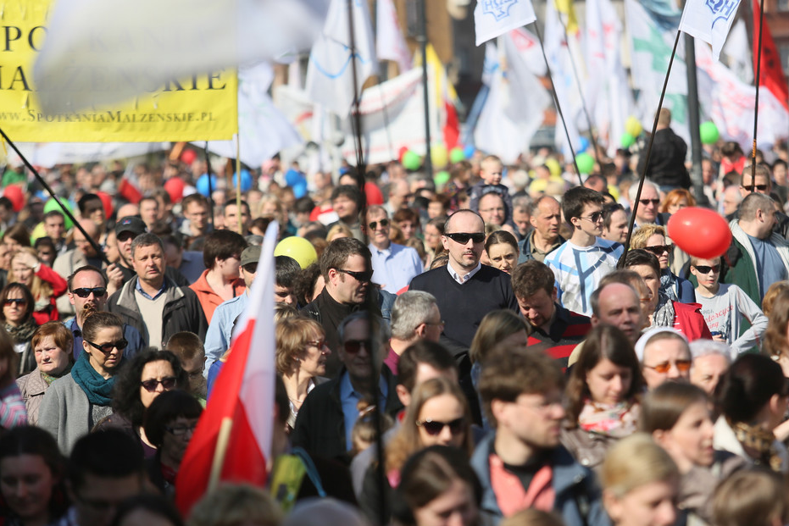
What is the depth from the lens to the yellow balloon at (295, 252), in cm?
1821.9
